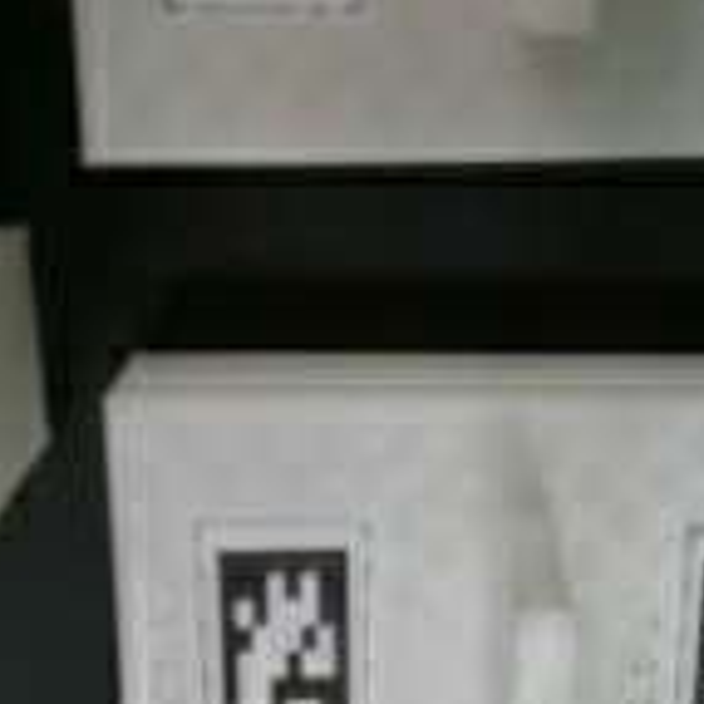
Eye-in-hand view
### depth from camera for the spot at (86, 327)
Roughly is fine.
0.13 m.

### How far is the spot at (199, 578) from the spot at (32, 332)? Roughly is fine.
0.03 m.

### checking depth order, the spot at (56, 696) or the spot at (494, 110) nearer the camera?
The spot at (494, 110).

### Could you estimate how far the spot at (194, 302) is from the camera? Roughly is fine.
0.13 m.

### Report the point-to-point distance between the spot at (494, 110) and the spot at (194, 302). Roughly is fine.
0.05 m.

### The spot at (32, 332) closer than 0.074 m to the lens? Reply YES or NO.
NO.

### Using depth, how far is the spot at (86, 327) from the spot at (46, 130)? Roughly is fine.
0.02 m.

